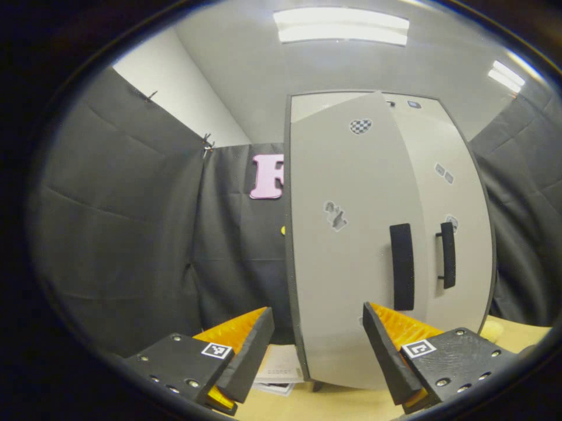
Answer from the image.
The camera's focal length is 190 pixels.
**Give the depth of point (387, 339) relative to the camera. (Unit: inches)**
2.8 inches

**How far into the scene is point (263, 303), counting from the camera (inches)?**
31.3 inches

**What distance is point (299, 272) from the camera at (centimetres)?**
38.6 centimetres

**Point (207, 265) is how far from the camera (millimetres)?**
854 millimetres

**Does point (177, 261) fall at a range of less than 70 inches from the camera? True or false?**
true

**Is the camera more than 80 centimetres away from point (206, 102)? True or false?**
true

